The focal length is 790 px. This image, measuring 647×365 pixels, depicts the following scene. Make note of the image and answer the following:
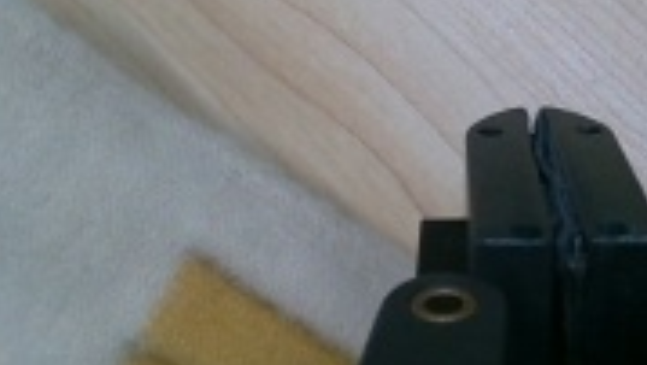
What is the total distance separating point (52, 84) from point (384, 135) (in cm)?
6.4

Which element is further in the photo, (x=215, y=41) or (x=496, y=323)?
(x=215, y=41)

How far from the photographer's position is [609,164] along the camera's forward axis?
0.084 meters

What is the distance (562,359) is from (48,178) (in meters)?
0.110

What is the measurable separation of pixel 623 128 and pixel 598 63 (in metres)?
0.016

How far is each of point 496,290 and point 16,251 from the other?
0.113 m

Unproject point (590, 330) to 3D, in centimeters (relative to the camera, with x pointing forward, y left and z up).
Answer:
(7.3, -2.5, -1.4)

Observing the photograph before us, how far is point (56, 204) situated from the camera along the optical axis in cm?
15.6

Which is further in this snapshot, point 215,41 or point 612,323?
point 215,41

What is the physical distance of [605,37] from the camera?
0.162 m

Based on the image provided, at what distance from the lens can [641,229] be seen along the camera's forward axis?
0.072m

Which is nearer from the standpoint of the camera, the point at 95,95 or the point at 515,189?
the point at 515,189

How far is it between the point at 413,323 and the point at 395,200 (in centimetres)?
9.3

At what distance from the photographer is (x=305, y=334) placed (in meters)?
0.135

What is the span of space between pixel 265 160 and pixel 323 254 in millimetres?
29

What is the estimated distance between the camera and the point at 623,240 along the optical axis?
0.070 m

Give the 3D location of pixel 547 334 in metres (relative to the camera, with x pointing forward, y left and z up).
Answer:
(0.074, -0.022, -0.015)

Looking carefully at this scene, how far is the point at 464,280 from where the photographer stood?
0.237 ft

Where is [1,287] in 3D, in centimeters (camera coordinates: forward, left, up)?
(16.0, 5.8, -1.9)

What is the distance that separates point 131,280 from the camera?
15.5 cm

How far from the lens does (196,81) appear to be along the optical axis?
6.96 inches
